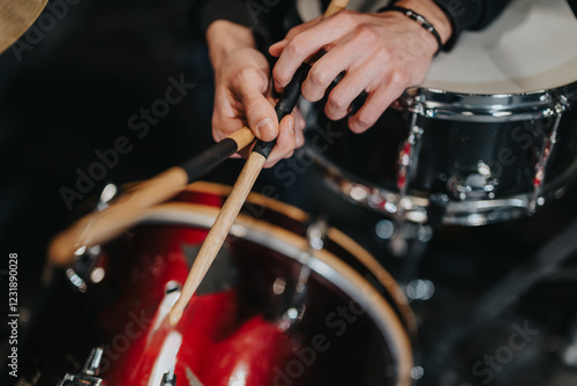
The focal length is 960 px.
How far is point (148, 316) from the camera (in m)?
1.026
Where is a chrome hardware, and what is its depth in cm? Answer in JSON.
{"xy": [304, 275], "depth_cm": 110.9}
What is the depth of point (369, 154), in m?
1.187
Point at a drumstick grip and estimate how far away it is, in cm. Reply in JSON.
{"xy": [285, 105], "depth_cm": 101.3}
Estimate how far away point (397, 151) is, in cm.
115.3
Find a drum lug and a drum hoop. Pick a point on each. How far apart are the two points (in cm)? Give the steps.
Drum lug: pixel (545, 158), depth ≈ 115.6 cm
Drum hoop: pixel (331, 235), depth ≈ 115.0 cm
Offset across the image ≈ 27.4 cm
Depth offset = 115.6 − 115.0 = 0.6 cm
Total distance = √(offset across the image² + depth offset²) = √(27.4² + 0.6²) = 27.4 cm
